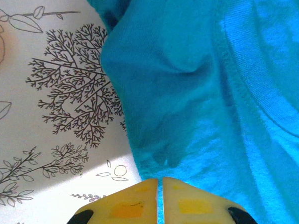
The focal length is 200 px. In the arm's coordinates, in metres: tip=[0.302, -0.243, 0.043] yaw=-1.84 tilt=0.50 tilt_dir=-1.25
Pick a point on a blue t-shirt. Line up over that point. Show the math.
Blue t-shirt: pixel (205, 96)
Where the gripper would land: (147, 173)
Gap right in the image ~ 0.032 m
Gap up in the image ~ 0.041 m
Image right, in the arm's axes = (cos(yaw), sin(yaw)) = (cos(-1.84), sin(-1.84)) = (-0.266, -0.964)
Image up, in the arm's axes = (-sin(yaw), cos(yaw)) = (0.964, -0.266)
Move = gap right * image right + gap up * image up = 0.032 * (-0.266, -0.964) + 0.041 * (0.964, -0.266) = (0.031, -0.042) m
Goal = tip + move = (0.302, -0.243) + (0.031, -0.042) = (0.333, -0.285) m
Length of the move = sqrt(0.031**2 + (-0.042)**2) = 0.052 m
Already lined up (within 0.02 m)? 0.052 >= 0.02, so no
